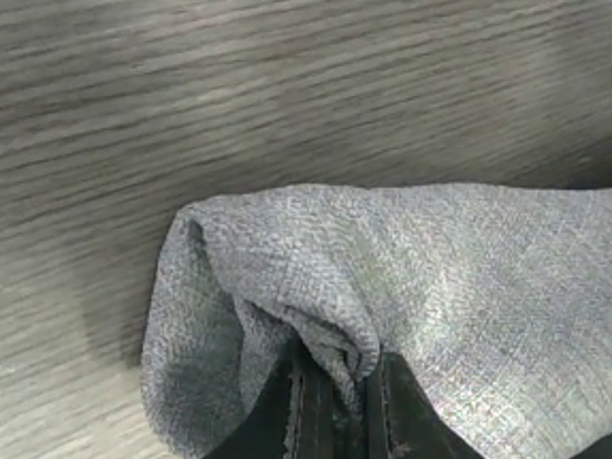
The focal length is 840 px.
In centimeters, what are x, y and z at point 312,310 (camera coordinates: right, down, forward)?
(0.1, 1.3, 13.0)

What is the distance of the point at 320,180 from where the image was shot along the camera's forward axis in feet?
0.480

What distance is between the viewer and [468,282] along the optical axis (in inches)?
6.18

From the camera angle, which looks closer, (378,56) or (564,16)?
(378,56)

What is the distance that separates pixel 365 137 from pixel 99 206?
4.9 cm

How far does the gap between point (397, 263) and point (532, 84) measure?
5.0 cm

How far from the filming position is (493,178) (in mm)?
180

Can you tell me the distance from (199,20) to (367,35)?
1.21 inches

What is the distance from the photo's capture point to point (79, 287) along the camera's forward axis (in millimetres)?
129

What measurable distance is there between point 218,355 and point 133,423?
0.025 m

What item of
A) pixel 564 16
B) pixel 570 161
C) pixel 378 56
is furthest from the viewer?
pixel 570 161

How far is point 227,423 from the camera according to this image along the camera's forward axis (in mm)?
152

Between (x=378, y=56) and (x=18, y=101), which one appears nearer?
(x=18, y=101)

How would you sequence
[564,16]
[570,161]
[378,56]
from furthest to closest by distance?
[570,161], [564,16], [378,56]

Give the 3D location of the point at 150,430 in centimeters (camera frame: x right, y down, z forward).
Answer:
(-3.0, 3.8, 16.2)

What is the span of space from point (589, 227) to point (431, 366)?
0.178 feet

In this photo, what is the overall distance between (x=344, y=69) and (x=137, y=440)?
8.1cm

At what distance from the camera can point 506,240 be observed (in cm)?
16.6

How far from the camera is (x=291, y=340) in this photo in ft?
0.447

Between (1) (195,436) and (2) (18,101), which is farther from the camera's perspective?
(1) (195,436)

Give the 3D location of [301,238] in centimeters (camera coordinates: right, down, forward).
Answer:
(0.0, 0.1, 13.3)

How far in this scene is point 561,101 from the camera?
0.580 feet

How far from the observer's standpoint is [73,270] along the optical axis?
126mm
